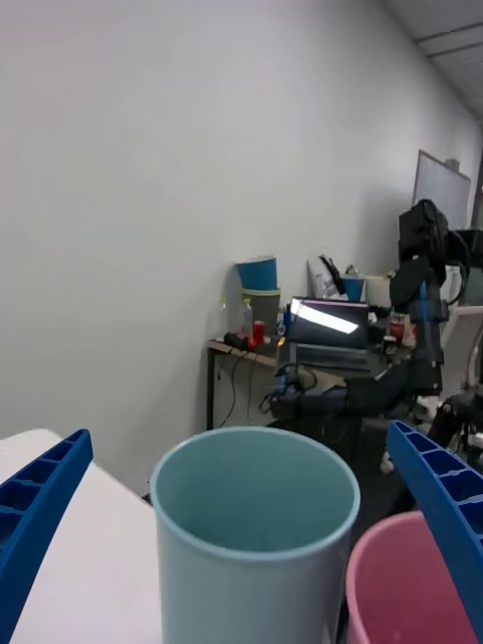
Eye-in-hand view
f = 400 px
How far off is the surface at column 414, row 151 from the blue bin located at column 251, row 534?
3.86 m
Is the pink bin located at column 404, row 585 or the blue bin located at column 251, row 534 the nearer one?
the pink bin
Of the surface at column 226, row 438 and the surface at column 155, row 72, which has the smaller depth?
the surface at column 226, row 438
